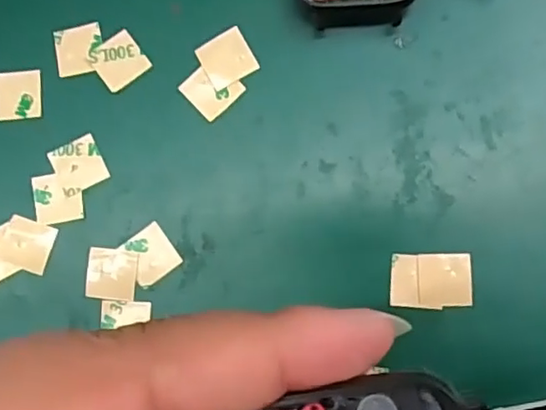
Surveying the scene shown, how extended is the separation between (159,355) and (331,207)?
9.8cm

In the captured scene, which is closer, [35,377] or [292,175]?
[35,377]

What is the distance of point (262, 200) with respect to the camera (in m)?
0.18

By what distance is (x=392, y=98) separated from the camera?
0.596ft

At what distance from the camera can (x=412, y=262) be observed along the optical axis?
177 millimetres

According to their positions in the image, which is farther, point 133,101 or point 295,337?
point 133,101

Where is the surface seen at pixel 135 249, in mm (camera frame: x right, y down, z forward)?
(-42, 14, 185)

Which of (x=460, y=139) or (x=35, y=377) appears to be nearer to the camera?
(x=35, y=377)

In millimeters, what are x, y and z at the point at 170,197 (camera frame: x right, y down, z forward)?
(-31, -2, 185)

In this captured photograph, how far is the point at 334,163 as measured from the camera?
182 mm

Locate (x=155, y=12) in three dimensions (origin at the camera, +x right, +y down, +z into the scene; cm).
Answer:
(-3.7, -6.0, 18.9)

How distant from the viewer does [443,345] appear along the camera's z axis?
6.82 inches

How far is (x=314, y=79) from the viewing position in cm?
18.4

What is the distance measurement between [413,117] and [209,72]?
0.06 metres

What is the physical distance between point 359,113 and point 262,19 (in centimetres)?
4.2

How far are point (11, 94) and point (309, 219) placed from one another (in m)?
0.10

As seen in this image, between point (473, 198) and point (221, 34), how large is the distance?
0.300 ft

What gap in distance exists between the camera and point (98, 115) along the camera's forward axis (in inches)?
7.41

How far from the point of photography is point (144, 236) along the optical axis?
185 millimetres

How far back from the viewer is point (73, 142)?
0.617 feet

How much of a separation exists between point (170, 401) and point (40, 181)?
11.8cm
